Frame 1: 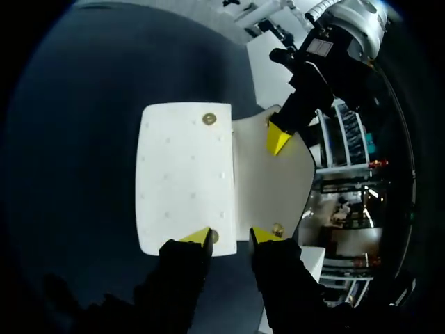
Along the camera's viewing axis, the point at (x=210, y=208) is 172mm out.
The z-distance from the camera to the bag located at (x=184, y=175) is 173mm.
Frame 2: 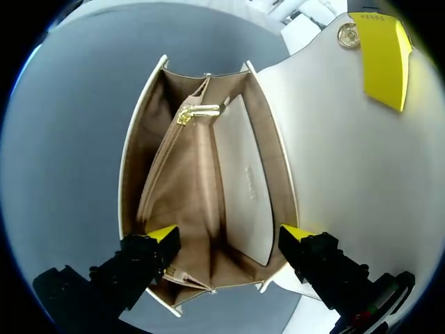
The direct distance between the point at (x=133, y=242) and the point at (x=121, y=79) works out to 234mm.
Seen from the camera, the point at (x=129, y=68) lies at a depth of 152mm.
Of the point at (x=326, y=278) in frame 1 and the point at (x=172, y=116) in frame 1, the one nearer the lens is the point at (x=172, y=116) in frame 1.
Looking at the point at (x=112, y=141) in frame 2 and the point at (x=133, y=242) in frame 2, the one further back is the point at (x=112, y=141) in frame 2.
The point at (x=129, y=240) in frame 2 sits 63mm from the camera.
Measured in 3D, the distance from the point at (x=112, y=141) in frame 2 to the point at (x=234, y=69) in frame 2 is 248mm.
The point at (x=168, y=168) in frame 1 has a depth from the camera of 170mm.
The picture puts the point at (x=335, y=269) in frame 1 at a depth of 2058mm.
